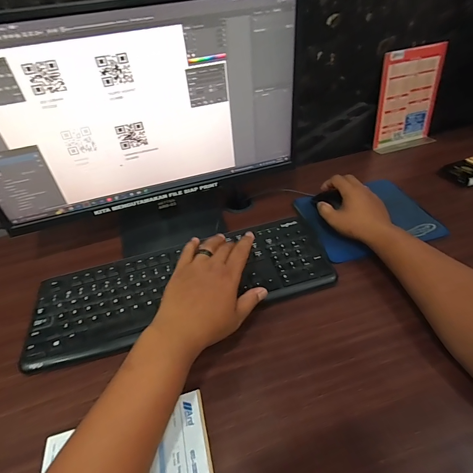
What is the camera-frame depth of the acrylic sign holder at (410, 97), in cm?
67.5
